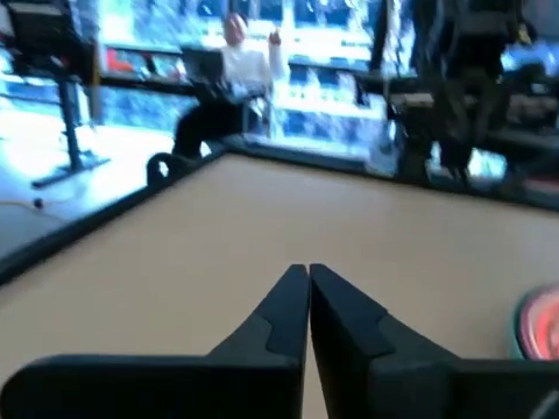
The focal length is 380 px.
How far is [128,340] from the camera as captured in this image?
0.31 metres

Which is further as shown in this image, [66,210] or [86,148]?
[86,148]

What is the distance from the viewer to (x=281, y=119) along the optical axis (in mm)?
2912

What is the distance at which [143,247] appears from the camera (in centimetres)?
43.3

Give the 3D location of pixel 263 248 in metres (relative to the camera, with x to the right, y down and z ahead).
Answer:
(-0.019, 0.047, 0.453)

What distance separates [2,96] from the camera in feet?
10.87

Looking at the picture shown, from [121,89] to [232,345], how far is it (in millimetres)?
2313

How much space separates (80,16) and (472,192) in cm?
215.0

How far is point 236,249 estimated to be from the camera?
0.45 meters

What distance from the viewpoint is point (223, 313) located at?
345 mm

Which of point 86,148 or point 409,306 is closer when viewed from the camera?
point 409,306

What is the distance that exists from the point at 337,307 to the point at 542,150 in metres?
0.99

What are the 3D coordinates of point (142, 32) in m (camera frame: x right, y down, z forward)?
(-1.192, -1.544, 3.240)

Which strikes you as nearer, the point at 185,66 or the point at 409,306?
the point at 409,306

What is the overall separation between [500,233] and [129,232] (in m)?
0.51

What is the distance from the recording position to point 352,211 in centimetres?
57.3

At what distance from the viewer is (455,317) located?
36.9 cm
